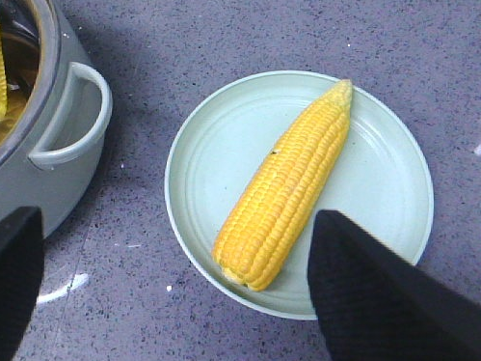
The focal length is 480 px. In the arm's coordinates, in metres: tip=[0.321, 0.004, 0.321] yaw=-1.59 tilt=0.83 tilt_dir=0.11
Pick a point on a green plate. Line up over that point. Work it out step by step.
Green plate: at (380, 184)
Spot straight below the gripper: (225, 320)
Offset right in the image: about 0.122 m
Offset up in the image: about 0.096 m
Image right, in the arm's axes = (cos(yaw), sin(yaw)) = (cos(-1.59), sin(-1.59)) = (-0.019, -1.000)
Image up, in the arm's axes = (-sin(yaw), cos(yaw)) = (1.000, -0.019)
Move = offset right * image right + offset up * image up = 0.122 * (-0.019, -1.000) + 0.096 * (1.000, -0.019) = (0.094, -0.124) m
Goal = tip + move = (0.321, 0.004) + (0.094, -0.124) = (0.415, -0.120) m
Length of the move = sqrt(0.094^2 + (-0.124)^2) = 0.156 m
Lined up before the move (within 0.02 m)? 0.156 >= 0.02, so no
